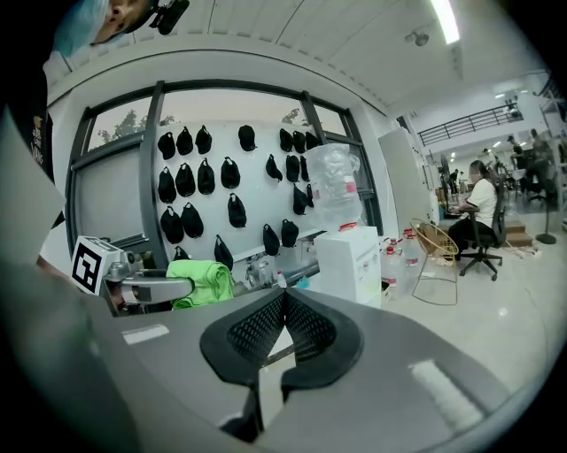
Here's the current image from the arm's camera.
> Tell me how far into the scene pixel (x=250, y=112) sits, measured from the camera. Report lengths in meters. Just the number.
1.107
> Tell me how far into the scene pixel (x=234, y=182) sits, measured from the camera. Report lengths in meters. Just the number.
0.992
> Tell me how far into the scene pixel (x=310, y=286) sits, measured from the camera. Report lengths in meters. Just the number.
1.076
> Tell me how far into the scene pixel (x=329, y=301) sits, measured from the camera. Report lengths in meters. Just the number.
0.082
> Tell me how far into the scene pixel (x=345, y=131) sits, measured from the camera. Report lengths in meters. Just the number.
1.792
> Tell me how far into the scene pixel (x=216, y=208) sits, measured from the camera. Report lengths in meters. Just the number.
0.954
